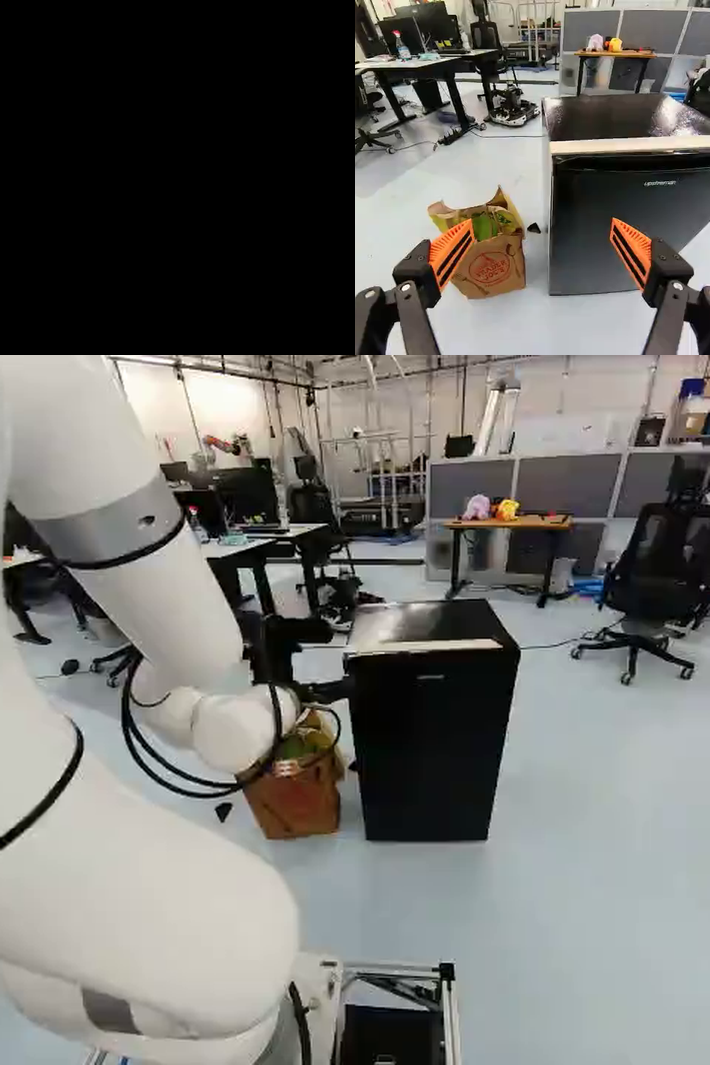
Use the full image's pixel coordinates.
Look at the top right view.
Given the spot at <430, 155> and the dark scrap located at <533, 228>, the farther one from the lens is the spot at <430, 155>.
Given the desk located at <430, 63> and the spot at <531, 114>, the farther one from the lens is the spot at <531, 114>.
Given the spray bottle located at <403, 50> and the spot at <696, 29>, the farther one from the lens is the spot at <696, 29>.
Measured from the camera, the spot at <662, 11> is 217.8 cm away.
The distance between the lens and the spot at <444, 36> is 180.6 cm.
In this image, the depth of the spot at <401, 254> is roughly 103.3 cm.
